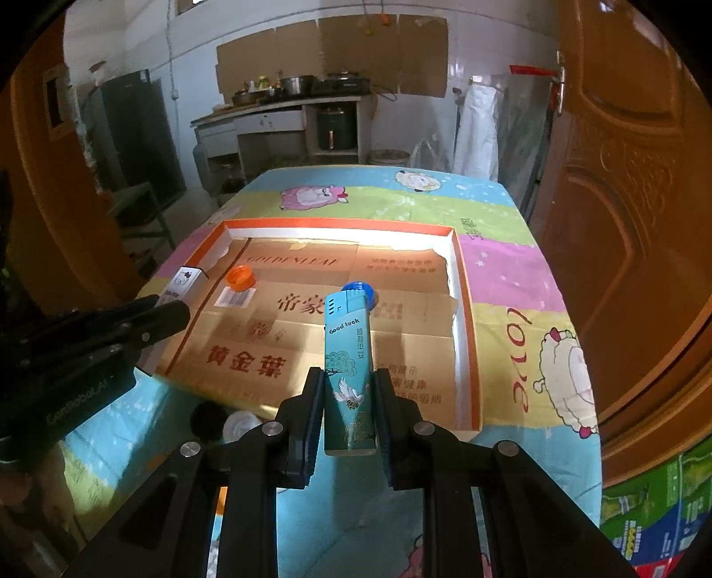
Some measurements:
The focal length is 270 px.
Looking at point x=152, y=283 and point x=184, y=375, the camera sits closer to point x=184, y=375.
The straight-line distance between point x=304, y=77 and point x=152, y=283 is 164.7 centimetres.
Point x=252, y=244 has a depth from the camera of 34.1 centimetres.
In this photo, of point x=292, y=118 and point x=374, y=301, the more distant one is point x=292, y=118.
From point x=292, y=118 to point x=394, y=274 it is 153.9 centimetres.
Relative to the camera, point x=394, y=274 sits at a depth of 28.0 centimetres.
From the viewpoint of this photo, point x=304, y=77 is 123.5 centimetres away.
